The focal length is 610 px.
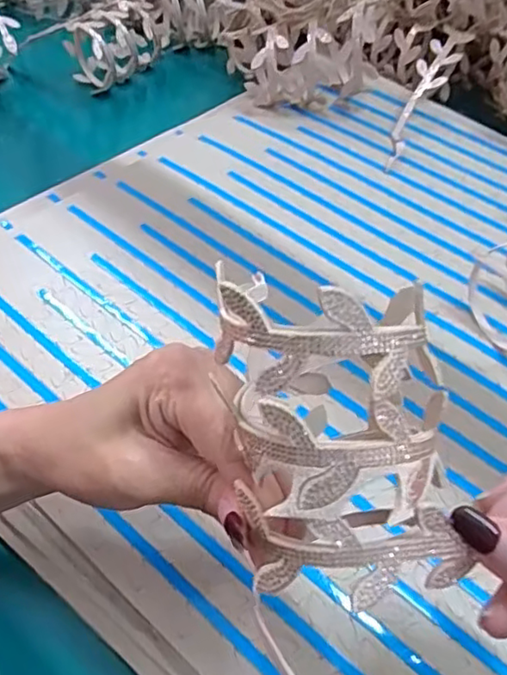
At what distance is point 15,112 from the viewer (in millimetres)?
656

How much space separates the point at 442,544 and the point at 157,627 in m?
0.156

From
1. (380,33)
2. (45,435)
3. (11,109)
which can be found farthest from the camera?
(11,109)

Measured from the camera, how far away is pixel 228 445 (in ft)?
0.694

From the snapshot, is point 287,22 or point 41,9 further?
point 41,9

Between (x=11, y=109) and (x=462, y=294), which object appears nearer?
(x=462, y=294)

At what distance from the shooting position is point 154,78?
670 mm

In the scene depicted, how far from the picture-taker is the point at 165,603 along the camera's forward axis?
0.287 meters

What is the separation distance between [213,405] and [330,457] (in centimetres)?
5.6

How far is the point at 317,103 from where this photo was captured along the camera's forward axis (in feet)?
1.860

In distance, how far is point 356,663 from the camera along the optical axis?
0.891 ft

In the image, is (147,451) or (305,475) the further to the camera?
(147,451)

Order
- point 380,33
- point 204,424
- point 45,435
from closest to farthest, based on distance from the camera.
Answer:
point 204,424, point 45,435, point 380,33

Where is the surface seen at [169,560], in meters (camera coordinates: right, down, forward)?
(-0.041, 0.109, 0.297)

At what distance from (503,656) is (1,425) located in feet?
0.809

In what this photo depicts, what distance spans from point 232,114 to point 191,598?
433 millimetres

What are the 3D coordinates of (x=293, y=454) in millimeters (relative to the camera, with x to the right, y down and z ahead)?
(12, 34, 180)

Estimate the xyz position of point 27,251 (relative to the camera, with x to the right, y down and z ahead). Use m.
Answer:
(-0.160, -0.061, 0.430)

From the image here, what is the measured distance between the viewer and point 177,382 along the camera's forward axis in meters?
0.225

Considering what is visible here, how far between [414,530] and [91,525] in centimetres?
18.3

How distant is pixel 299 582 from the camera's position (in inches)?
11.38

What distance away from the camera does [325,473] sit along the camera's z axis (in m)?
0.178

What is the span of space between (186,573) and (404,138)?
404mm
